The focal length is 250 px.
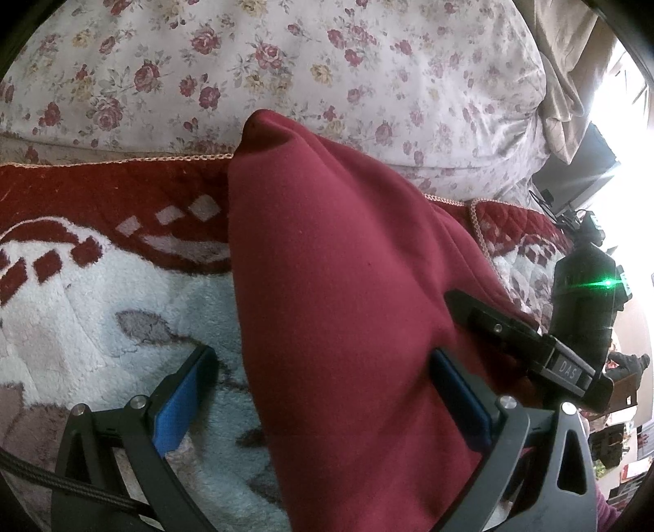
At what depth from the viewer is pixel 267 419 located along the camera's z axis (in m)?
0.079

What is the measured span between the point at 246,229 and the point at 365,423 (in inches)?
3.78

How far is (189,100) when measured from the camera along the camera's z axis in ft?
0.531

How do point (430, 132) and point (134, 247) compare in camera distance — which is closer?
point (134, 247)

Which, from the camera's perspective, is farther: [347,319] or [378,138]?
[378,138]

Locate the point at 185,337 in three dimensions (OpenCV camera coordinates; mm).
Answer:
(-68, 34, 105)

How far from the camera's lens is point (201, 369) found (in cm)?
9.0

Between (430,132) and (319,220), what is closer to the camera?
(319,220)

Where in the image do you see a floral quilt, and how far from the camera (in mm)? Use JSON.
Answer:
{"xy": [286, 61], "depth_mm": 177}

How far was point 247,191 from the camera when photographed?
0.390 feet

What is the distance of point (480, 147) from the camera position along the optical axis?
0.351 meters

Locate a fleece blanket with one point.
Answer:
[82,286]

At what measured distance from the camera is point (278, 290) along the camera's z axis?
9.4 centimetres

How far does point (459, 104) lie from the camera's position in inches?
12.01

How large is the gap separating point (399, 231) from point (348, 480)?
13.3 centimetres

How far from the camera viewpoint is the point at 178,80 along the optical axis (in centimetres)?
14.5

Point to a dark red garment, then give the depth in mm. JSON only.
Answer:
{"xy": [338, 294], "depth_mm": 98}

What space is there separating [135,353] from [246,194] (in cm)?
9.5

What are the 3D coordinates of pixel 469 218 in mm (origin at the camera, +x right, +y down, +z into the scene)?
(250, -84, 386)

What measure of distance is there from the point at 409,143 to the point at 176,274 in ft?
0.979
